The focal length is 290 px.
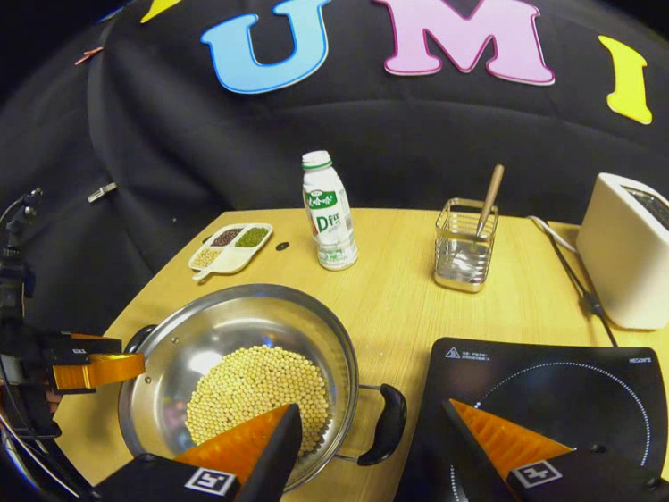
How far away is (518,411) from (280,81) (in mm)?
776

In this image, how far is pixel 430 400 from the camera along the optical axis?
0.644 feet

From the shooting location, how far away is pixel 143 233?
32.61 inches

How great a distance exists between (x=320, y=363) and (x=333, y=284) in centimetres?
16.5

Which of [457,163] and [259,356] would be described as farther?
[457,163]

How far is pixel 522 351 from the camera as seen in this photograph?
213mm

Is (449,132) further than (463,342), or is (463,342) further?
(449,132)

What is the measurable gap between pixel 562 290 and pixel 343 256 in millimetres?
346

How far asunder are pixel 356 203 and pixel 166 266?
49.4cm

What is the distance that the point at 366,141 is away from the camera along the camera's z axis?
0.617m

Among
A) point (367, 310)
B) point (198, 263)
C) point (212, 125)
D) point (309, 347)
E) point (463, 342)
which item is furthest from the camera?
point (212, 125)

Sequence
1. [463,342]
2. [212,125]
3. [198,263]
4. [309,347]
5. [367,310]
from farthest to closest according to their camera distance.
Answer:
[212,125], [198,263], [367,310], [309,347], [463,342]

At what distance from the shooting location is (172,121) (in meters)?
0.618

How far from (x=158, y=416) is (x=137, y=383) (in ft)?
0.159

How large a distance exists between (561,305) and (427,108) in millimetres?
508

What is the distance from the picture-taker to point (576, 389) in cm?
15.8

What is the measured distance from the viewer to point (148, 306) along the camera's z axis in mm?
461

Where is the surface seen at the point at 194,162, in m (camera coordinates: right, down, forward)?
(-0.395, -0.290, 0.702)

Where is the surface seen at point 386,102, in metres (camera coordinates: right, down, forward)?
(0.101, -0.375, 0.546)

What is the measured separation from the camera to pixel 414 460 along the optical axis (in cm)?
15.4

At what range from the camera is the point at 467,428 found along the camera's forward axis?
3.79 inches

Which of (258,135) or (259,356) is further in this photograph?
(258,135)

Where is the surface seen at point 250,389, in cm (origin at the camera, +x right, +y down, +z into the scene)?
(-10.0, 17.3, 28.0)
